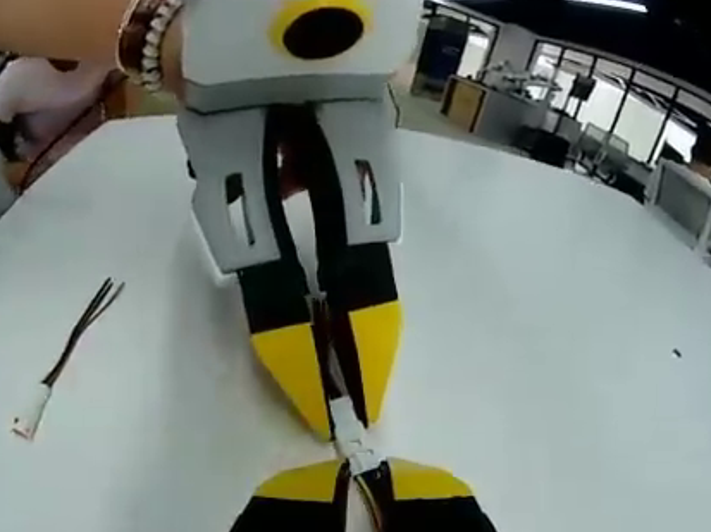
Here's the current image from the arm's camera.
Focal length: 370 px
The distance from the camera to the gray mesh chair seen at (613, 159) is 149.9 inches.
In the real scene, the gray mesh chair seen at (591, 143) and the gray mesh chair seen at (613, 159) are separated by 15.8 inches, point to point.
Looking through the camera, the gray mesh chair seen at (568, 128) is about 159.3 inches away.
